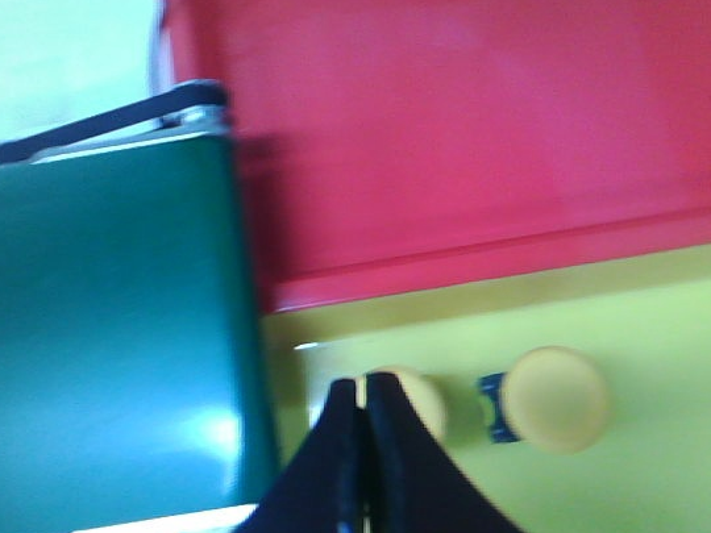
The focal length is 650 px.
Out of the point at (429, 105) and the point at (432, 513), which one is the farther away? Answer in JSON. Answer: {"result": "point at (429, 105)"}
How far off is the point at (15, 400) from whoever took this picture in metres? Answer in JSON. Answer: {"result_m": 0.249}
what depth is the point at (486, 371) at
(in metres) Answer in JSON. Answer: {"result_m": 0.313}
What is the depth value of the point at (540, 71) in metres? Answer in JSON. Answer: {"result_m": 0.346}
